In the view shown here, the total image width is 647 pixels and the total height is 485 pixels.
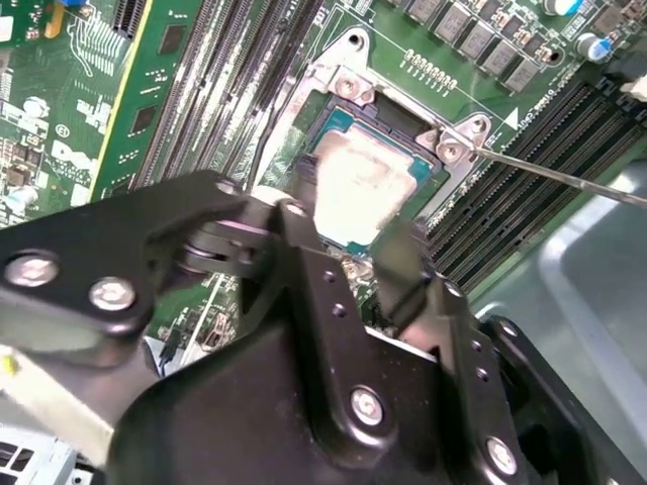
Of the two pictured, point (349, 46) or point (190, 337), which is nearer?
point (349, 46)

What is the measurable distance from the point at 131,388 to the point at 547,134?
15.8 cm

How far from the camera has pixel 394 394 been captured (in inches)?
3.01

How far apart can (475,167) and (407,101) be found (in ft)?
0.136

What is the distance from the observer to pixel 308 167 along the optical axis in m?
0.139

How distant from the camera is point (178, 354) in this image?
233 mm

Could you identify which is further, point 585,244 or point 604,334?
point 585,244

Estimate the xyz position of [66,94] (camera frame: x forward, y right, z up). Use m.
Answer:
(0.150, -0.097, 0.055)

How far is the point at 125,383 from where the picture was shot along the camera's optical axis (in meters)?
0.061

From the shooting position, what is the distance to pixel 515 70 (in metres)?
0.134

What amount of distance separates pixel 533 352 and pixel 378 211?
7.9 centimetres

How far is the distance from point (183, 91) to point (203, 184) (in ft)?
0.202

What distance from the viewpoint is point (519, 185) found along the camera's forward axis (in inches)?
6.34

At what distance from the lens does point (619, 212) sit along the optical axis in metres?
0.160

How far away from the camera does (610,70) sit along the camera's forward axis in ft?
0.415

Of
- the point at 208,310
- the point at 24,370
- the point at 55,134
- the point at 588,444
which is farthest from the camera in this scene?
the point at 208,310

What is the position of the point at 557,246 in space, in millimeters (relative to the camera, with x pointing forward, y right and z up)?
(177, 105, -2)

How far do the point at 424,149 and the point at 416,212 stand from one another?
0.031 m

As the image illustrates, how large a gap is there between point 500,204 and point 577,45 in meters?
0.062

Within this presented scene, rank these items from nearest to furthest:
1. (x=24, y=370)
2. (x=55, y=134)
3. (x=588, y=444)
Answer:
(x=24, y=370)
(x=588, y=444)
(x=55, y=134)

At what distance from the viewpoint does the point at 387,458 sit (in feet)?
0.210

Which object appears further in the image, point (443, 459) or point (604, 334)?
point (604, 334)

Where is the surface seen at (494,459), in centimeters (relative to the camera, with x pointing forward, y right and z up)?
(6.5, 2.8, -3.6)
